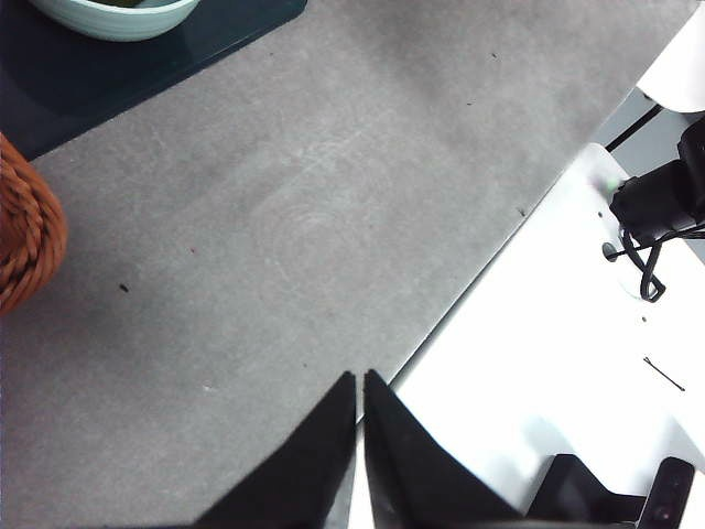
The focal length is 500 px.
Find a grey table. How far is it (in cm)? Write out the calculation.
Pixel: (297, 219)
Endpoints: (209, 68), (413, 349)
Size in the image = √((413 − 209)² + (349 − 68)²) = 347 px
Actual size ≈ 23.6 cm
Distance = focal length × actual size ÷ size in the image = 500 × 23.6 ÷ 347 = 34.0 cm
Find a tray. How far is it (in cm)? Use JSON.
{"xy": [67, 78], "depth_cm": 29.4}
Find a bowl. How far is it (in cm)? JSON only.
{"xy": [115, 17], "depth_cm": 28.3}
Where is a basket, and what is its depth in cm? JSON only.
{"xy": [21, 231], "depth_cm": 21.1}
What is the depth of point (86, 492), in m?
0.243
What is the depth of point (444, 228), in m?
0.392
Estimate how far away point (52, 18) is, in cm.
29.0
